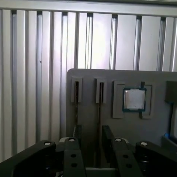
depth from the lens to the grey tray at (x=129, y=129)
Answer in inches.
around 9.4 in
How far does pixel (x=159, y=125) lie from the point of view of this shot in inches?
around 9.6 in
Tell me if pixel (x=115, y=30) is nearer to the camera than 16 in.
yes
